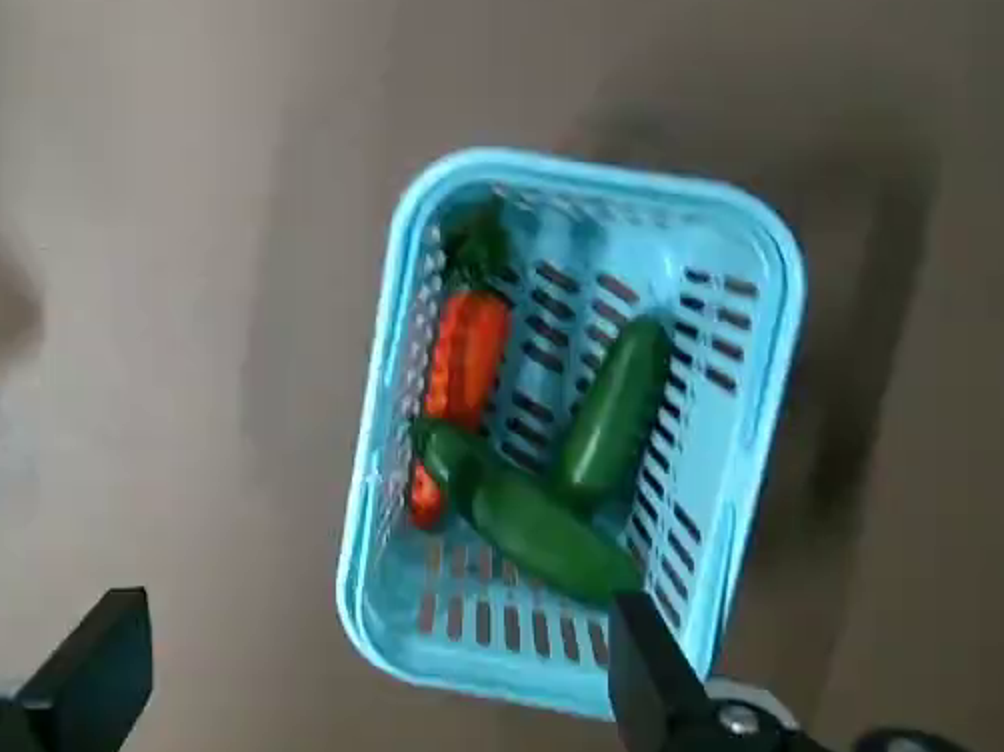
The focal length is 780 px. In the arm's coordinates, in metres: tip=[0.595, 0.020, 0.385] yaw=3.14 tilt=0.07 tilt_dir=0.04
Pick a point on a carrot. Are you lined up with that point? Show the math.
Carrot: at (463, 367)
Where the gripper would land: (451, 346)
Gap right in the image ≈ 0.007 m
Gap up in the image ≈ -0.013 m
Image right, in the arm's axes = (cos(yaw), sin(yaw)) = (cos(3.14), sin(3.14)) = (-1.000, 0.002)
Image up, in the arm's axes = (-sin(yaw), cos(yaw)) = (-0.002, -1.000)
Move = gap right × image right + gap up × image up = 0.007 × (-1.000, 0.002) + (-0.013) × (-0.002, -1.000) = (-0.007, 0.013) m
Target = tip + move = (0.595, 0.020) + (-0.007, 0.013) = (0.588, 0.033) m
Length of the move = √((-0.007)² + 0.013²) = 0.015 m
Lined up (within 0.02 m)? 0.015 < 0.02, so yes
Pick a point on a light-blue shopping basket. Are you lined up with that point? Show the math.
Light-blue shopping basket: at (385, 421)
Where the gripper would land: (451, 346)
Gap right in the image ≈ -0.030 m
Gap up in the image ≈ -0.024 m
Image right, in the arm's axes = (cos(yaw), sin(yaw)) = (cos(3.14), sin(3.14)) = (-1.000, 0.002)
Image up, in the arm's axes = (-sin(yaw), cos(yaw)) = (-0.002, -1.000)
Move = gap right × image right + gap up × image up = -0.030 × (-1.000, 0.002) + (-0.024) × (-0.002, -1.000) = (0.030, 0.024) m
Target = tip + move = (0.595, 0.020) + (0.030, 0.024) = (0.625, 0.044) m
Length of the move = √(0.030² + 0.024²) = 0.038 m
Lined up (within 0.02 m)? 0.038 ≥ 0.02, so no
